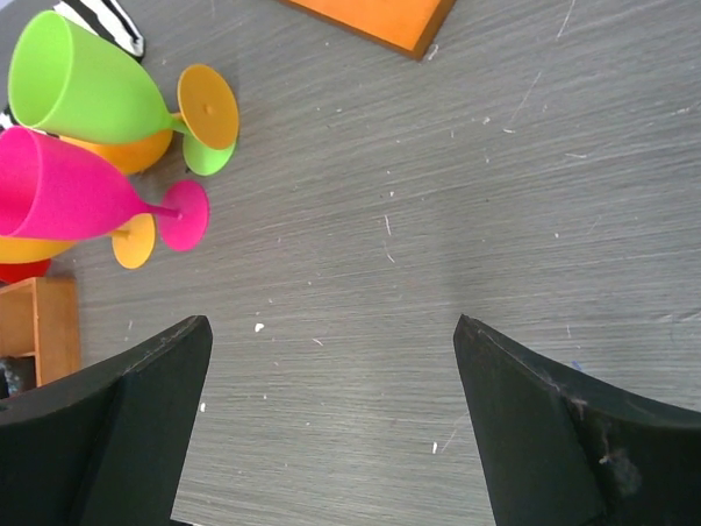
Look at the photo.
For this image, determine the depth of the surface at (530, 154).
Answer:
Approximately 316 mm.
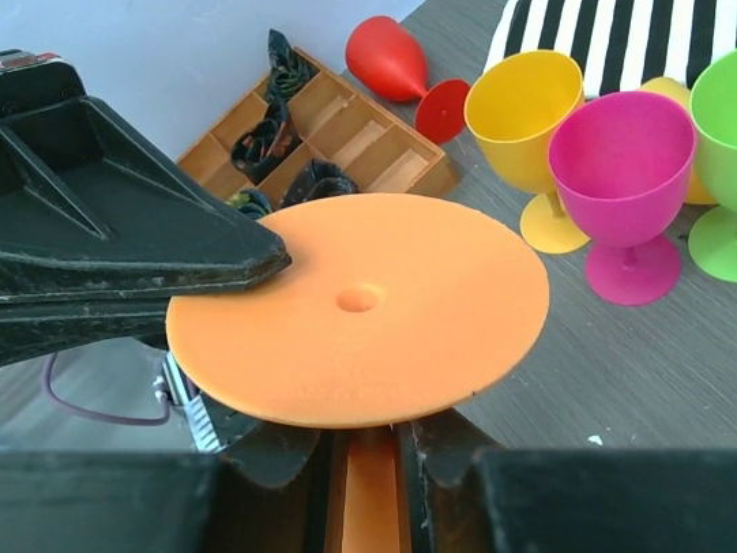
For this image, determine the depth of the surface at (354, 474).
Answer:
Approximately 110 mm.
